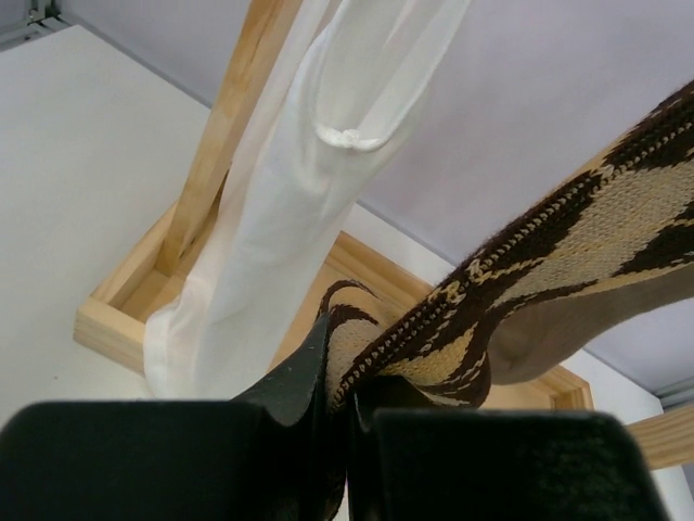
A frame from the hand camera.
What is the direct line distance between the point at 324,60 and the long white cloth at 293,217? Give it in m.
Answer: In the real scene, the point at 324,60 and the long white cloth at 293,217 are separated by 0.062 m, point to point.
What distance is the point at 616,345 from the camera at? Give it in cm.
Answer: The point at 616,345 has a depth from the camera of 74.1 cm.
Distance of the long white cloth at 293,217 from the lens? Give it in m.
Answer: In camera coordinates, the long white cloth at 293,217 has a depth of 0.176 m.
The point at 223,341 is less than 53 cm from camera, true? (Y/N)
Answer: Y
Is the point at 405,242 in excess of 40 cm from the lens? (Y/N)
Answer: Y
